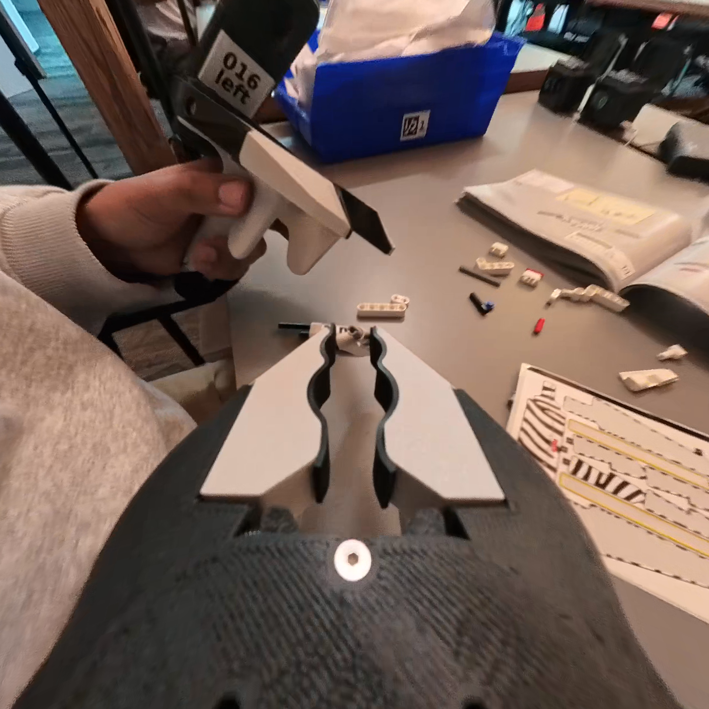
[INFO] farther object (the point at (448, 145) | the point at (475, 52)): the point at (448, 145)
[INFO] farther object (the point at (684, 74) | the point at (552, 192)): the point at (684, 74)
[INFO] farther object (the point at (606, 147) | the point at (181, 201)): the point at (606, 147)
